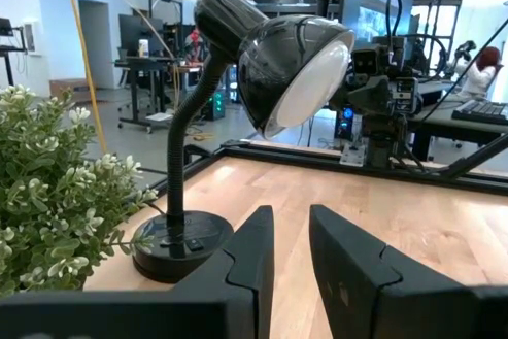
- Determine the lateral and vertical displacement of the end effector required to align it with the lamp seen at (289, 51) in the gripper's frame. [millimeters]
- 15 millimeters right, 43 millimeters up.
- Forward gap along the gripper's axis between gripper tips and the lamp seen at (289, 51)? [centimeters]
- Around 19.9 centimeters.
